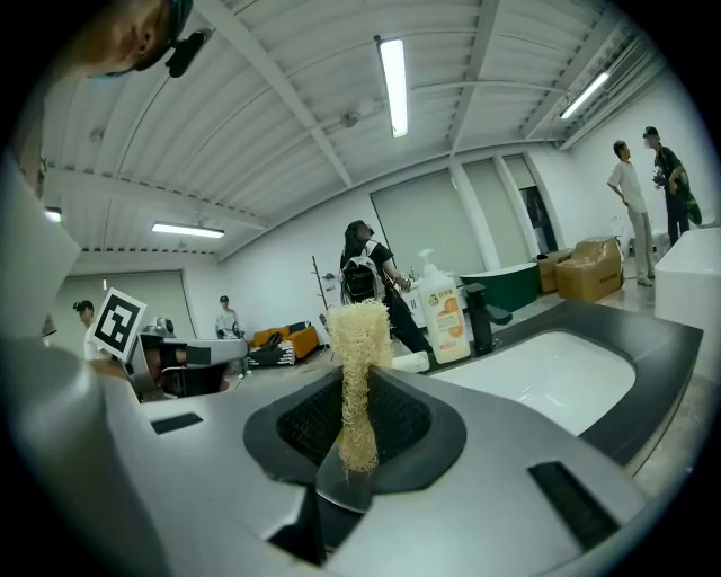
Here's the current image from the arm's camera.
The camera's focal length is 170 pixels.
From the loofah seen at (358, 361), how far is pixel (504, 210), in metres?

3.90m

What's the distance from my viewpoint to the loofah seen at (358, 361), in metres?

0.10m

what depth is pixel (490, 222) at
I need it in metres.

2.58m

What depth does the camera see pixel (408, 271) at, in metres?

3.05m

